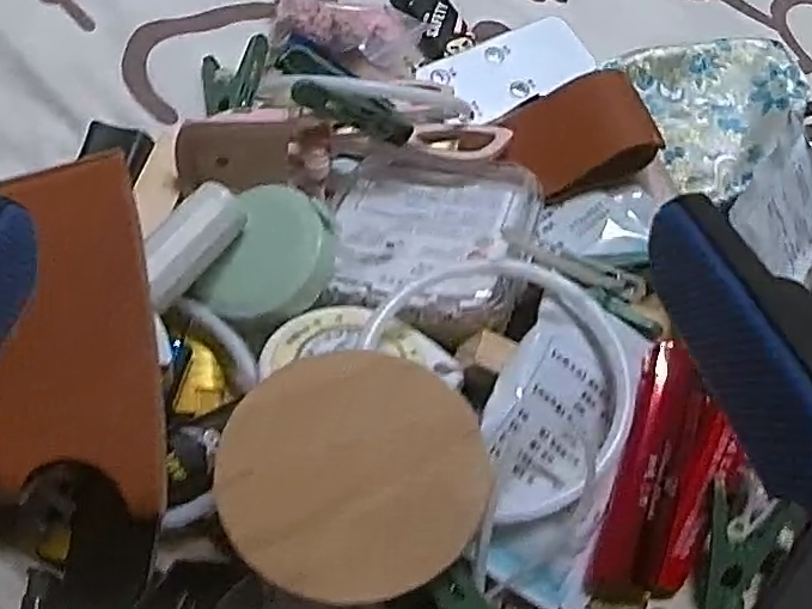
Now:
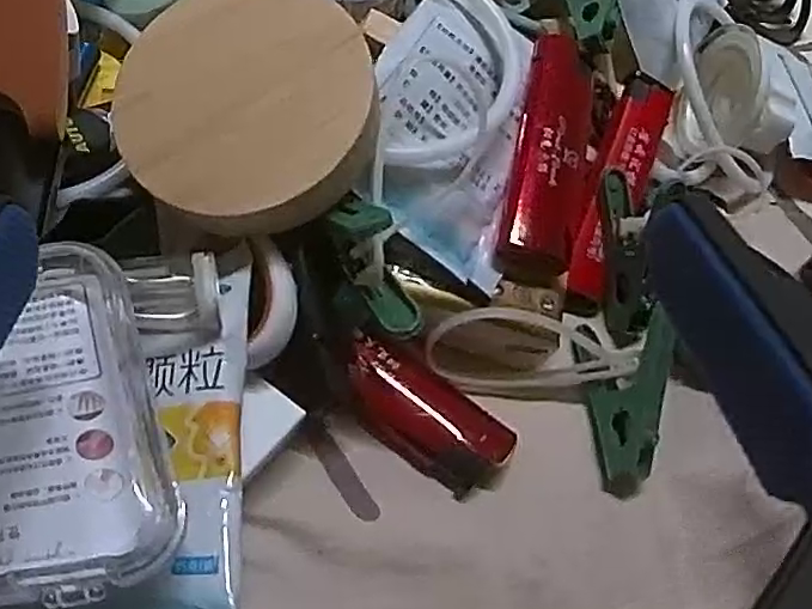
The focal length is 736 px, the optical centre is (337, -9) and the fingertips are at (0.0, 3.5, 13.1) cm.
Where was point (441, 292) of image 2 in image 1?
out of view
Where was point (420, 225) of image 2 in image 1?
[519, 565]
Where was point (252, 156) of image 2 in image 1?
[363, 546]
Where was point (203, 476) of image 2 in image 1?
out of view
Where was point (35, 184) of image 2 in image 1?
[134, 548]
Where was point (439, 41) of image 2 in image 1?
[553, 372]
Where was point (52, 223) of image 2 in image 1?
[153, 588]
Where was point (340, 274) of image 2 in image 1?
out of view
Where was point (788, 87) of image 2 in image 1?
out of view
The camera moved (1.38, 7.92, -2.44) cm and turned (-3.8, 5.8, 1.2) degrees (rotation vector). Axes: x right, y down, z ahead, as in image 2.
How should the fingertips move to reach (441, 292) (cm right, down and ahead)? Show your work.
Match in image 1: out of view, so can't triangulate
Depth by eye ≈ 17.7 cm
Right of the camera ≈ 2.7 cm
Down from the camera ≈ 7.7 cm
Offset = (right, down, depth) - fingertips = (2.7, 7.7, 17.7) - (0.0, 3.5, 13.1) = (2.7, 4.2, 4.6) cm
Is that point where the fingertips would close? no
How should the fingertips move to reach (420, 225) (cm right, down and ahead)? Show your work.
Match in image 1: (519, 565)
Lens distortion: too large to triangulate
Depth by eye ≈ 18.5 cm
Right of the camera ≈ 2.2 cm
Down from the camera ≈ 6.1 cm
Offset = (right, down, depth) - fingertips = (2.2, 6.1, 18.5) - (0.0, 3.5, 13.1) = (2.2, 2.6, 5.4) cm
Is that point where the fingertips would close? no
